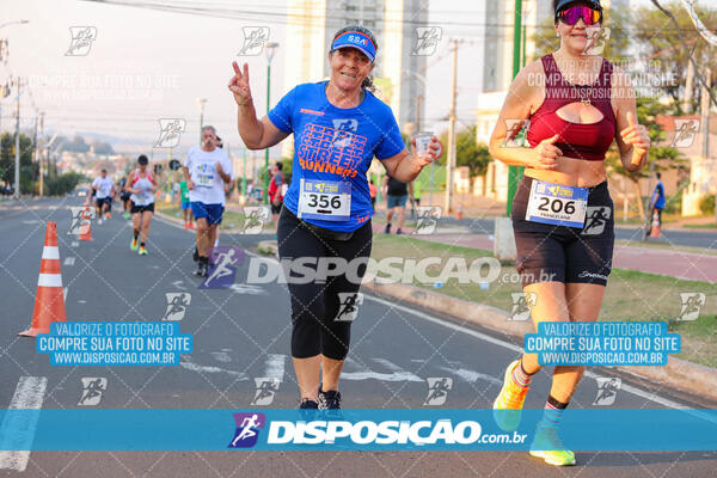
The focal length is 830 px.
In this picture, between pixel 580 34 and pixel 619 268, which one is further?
pixel 619 268

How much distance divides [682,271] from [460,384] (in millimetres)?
8074

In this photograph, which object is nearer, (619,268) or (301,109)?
(301,109)

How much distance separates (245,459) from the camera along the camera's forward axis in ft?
12.7

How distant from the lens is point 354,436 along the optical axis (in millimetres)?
4293

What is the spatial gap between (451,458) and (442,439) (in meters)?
0.31

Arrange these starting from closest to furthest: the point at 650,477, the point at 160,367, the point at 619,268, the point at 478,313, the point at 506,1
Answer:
1. the point at 650,477
2. the point at 160,367
3. the point at 478,313
4. the point at 619,268
5. the point at 506,1

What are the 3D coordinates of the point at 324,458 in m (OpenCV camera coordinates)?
(-0.16, 1.04, 3.95)

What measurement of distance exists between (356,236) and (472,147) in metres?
66.3

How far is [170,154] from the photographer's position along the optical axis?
629 inches

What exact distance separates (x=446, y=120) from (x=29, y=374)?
138ft

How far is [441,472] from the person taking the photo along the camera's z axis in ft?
12.5

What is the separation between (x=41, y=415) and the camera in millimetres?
4414

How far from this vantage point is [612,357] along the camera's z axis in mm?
5766

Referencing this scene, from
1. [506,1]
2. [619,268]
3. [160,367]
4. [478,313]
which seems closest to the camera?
[160,367]

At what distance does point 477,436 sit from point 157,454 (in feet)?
5.42

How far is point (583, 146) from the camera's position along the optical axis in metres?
3.94

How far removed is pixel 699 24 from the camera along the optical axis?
6.38m

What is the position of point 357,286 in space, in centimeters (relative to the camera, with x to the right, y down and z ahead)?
(0, 24, 427)

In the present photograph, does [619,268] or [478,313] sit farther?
[619,268]

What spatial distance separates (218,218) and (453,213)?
3300cm

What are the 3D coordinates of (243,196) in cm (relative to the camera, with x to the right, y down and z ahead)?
(-874, -322, 6291)

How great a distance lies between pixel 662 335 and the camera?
685cm
